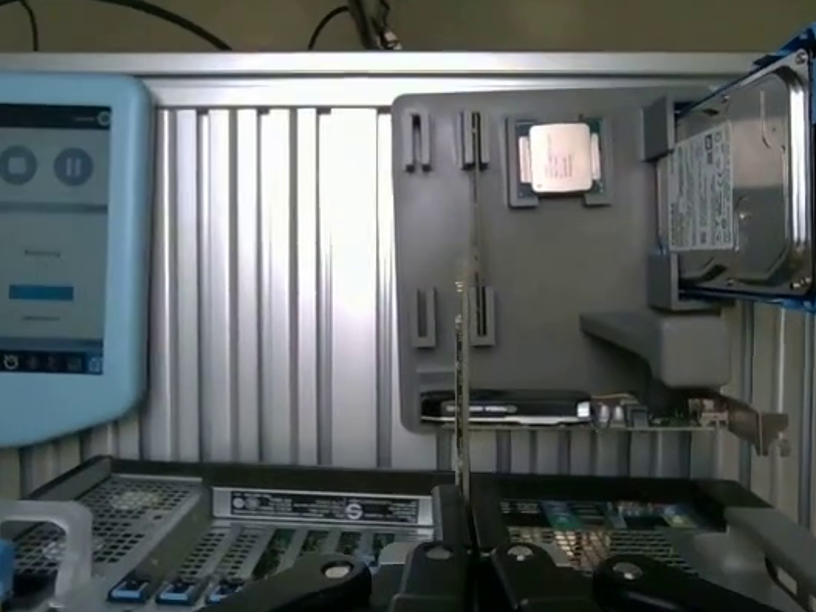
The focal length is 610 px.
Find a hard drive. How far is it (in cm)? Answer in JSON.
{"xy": [736, 192], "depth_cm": 28.7}
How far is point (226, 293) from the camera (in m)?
0.398
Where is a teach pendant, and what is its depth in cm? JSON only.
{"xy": [24, 256], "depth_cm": 36.8}
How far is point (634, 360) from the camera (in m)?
0.388
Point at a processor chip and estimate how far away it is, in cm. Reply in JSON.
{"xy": [558, 157], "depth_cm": 37.4}
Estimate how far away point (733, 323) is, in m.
0.398
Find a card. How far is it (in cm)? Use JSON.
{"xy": [542, 408], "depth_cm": 31.8}
